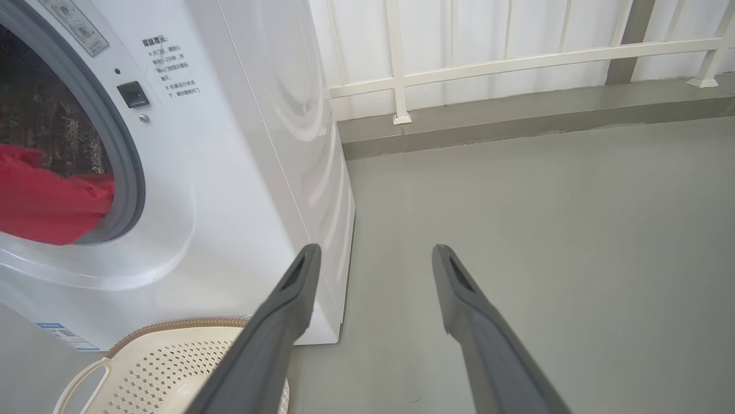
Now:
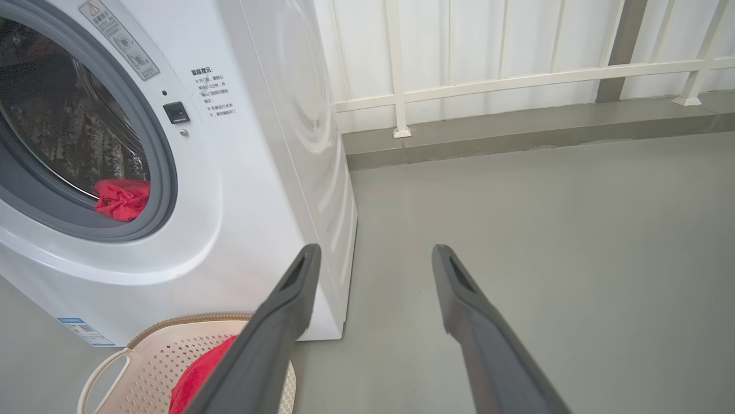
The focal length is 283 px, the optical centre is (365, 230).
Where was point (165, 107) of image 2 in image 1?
[120, 88]
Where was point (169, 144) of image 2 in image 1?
[129, 132]
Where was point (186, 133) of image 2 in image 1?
[146, 119]
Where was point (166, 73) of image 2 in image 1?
[117, 47]
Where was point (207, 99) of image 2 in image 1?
[164, 75]
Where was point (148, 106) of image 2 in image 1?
[100, 88]
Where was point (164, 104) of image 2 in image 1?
[118, 85]
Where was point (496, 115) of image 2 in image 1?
[501, 99]
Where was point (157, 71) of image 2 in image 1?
[106, 45]
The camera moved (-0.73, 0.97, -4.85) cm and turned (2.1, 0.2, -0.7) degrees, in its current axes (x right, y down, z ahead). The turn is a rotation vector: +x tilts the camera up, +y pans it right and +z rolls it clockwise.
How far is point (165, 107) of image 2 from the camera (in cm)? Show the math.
Same point in image 1: (120, 88)
Lens distortion: too large to triangulate
Depth ≈ 31.1 cm
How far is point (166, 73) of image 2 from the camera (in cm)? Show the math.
Same point in image 1: (117, 47)
Lens distortion: too large to triangulate
Depth ≈ 29.0 cm
